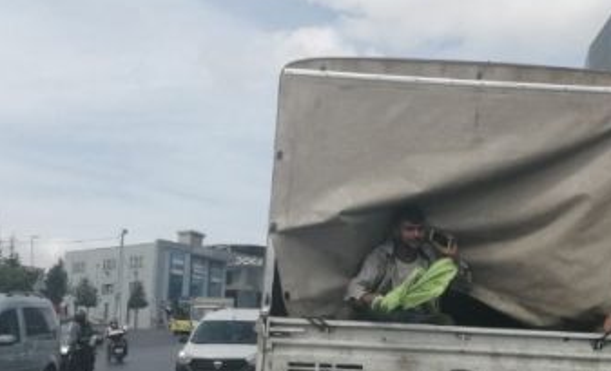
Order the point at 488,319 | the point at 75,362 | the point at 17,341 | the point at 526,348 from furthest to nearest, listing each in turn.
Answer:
the point at 75,362 > the point at 17,341 > the point at 488,319 > the point at 526,348

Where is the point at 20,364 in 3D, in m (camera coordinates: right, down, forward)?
(-4.44, 2.84, 16.46)

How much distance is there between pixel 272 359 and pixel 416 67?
208 cm

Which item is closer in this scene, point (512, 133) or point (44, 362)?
point (512, 133)

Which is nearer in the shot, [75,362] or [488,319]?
[488,319]

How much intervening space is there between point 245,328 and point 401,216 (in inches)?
543

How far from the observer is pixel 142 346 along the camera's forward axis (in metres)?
52.0

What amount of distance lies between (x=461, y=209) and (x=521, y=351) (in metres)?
1.20

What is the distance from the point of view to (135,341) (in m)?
60.2

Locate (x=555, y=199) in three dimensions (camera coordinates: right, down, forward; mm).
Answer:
(1668, 94, 6607)

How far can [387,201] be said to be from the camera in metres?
6.59

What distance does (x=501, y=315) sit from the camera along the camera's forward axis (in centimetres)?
705

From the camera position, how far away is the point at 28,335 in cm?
1684

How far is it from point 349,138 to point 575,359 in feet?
6.64

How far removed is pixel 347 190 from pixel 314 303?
796 mm

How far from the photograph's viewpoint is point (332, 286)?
679 cm

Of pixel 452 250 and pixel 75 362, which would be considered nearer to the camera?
pixel 452 250

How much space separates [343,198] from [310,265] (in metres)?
0.50

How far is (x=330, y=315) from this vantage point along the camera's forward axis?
682cm

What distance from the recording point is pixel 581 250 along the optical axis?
259 inches

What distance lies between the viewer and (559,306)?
6675 millimetres

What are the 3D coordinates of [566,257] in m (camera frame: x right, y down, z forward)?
(1.74, 0.48, 6.59)

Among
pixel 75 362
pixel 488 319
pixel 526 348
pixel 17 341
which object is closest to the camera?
pixel 526 348
